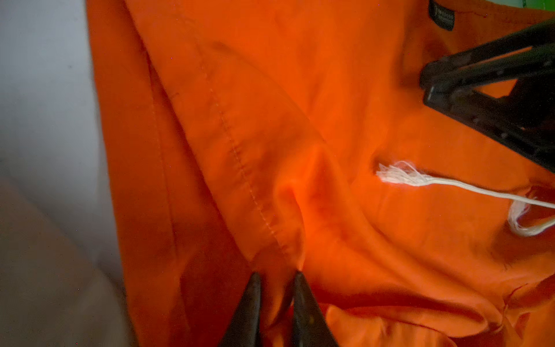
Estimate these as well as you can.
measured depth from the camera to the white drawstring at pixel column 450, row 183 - 16.6 cm
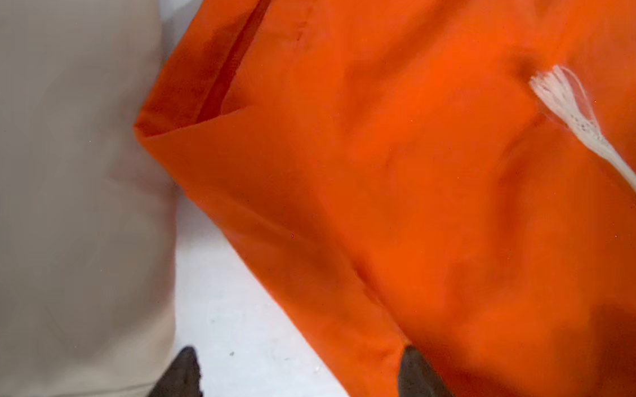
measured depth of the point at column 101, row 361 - 12.5 cm
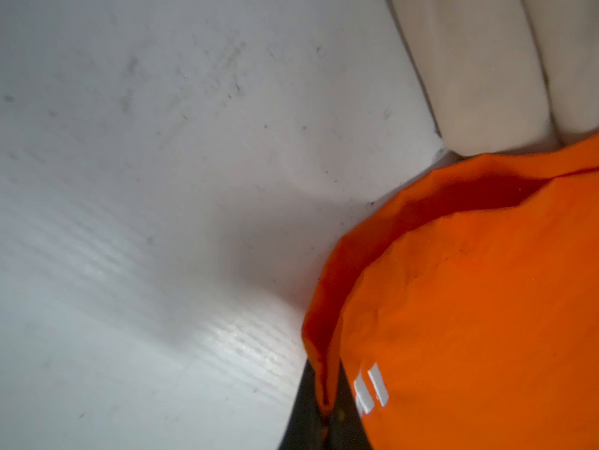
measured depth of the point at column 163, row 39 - 8.2 cm
